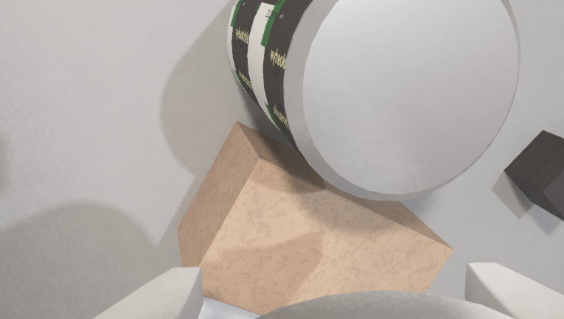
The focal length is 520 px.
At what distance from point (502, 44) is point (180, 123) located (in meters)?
0.148

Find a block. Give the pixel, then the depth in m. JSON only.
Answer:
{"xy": [558, 176], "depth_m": 0.270}

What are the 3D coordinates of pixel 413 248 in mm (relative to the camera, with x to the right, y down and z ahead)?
(59, 40, 232)

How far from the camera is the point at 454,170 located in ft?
0.518

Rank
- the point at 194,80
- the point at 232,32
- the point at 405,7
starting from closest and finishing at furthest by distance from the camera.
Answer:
the point at 405,7 < the point at 232,32 < the point at 194,80

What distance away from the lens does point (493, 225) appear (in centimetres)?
31.2

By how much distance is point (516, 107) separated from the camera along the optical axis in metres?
0.288

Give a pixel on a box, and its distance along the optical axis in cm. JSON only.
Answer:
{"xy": [297, 232], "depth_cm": 21.4}

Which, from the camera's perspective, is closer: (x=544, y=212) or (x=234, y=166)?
(x=234, y=166)

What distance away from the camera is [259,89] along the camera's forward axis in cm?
17.5

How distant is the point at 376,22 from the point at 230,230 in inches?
4.14

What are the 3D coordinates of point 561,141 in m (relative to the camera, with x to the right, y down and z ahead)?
(0.153, -0.010, 0.282)

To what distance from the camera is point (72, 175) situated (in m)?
0.240

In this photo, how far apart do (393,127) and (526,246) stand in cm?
22.3

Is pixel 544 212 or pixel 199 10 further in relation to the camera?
pixel 544 212

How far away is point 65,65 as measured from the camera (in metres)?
0.224

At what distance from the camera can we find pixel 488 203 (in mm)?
305

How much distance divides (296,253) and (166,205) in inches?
2.95

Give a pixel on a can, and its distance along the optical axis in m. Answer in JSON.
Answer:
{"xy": [380, 74], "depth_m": 0.141}

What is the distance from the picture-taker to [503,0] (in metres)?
0.144
